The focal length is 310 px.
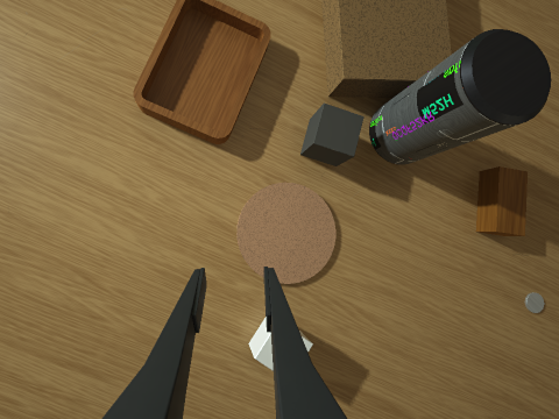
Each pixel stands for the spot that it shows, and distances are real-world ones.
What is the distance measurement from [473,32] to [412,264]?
0.270m

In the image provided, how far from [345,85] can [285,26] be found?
92 mm

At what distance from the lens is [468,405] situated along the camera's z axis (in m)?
0.328

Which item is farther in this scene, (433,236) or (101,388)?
(433,236)

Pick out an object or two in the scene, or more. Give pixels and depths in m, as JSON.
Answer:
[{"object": "coin", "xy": [535, 303], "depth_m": 0.354}, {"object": "box", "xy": [382, 44], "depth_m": 0.299}, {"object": "can", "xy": [464, 98], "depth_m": 0.217}, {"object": "block", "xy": [502, 201], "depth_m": 0.330}, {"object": "tray", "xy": [203, 68], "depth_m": 0.290}, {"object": "coaster", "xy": [287, 232], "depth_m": 0.295}]

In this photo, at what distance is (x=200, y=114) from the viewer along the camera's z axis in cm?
28.6

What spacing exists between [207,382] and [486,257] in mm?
307

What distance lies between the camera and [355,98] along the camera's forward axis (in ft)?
1.079

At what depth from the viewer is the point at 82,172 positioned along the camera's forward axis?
0.847ft

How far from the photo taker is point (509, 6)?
38.5 centimetres

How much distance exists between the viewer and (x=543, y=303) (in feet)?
1.168

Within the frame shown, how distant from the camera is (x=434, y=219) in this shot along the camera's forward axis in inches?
13.29

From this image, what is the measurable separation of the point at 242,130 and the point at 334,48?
0.118 meters

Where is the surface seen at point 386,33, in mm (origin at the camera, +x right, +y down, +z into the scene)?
(98, -166, 301)

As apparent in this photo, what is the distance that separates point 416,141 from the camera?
0.901 ft

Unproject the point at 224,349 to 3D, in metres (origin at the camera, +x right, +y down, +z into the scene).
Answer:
(-0.052, 0.128, 0.275)
